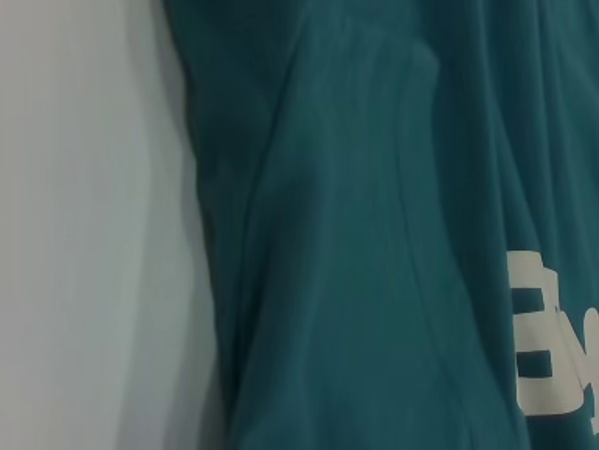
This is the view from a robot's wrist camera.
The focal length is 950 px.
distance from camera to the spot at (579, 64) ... 16 in
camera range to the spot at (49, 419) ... 6 in
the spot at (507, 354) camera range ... 11 in
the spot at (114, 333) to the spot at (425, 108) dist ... 5 in
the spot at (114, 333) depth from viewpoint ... 7 in
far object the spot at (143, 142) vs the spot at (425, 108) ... the spot at (425, 108)
